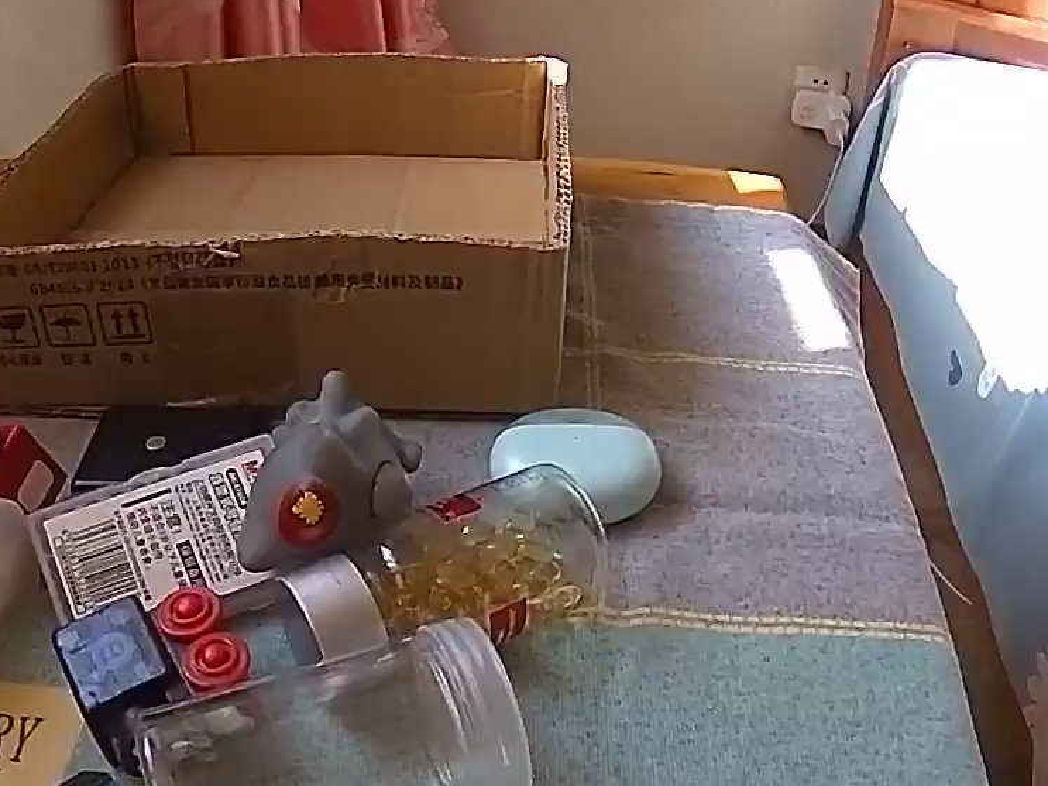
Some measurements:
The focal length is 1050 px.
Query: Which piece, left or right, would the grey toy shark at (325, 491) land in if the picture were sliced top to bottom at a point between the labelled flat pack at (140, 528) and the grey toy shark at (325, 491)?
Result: right
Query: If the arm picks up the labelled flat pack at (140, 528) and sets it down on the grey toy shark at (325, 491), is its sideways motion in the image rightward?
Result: yes
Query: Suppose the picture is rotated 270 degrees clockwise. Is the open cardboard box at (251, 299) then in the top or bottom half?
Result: bottom
